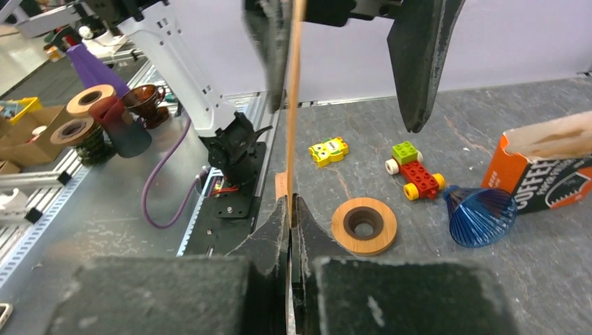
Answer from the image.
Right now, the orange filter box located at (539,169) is 378 mm from the gripper tips.
